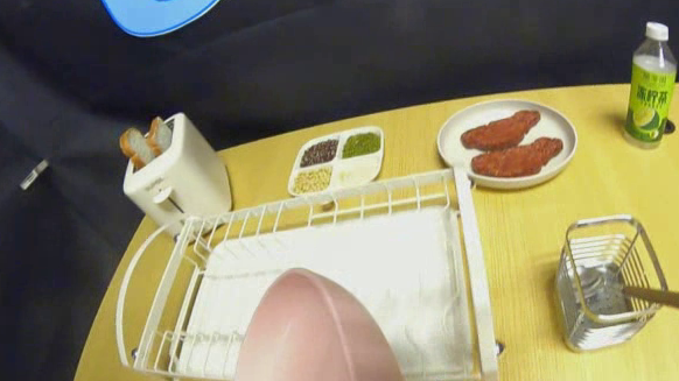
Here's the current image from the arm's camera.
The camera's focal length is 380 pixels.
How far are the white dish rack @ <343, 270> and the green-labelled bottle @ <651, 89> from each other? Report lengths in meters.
roughly 0.479 m
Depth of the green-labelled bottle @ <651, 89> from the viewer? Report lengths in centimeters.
Estimated at 34.9 cm.
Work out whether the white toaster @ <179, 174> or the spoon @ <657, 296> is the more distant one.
The white toaster.
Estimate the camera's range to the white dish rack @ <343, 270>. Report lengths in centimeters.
Its depth is about 45.0 cm.
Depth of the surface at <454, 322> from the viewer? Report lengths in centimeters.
34.1 cm.
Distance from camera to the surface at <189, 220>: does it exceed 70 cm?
No
